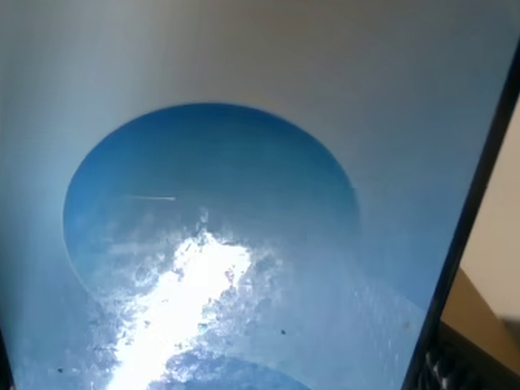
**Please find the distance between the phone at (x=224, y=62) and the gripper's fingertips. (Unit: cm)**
5.7

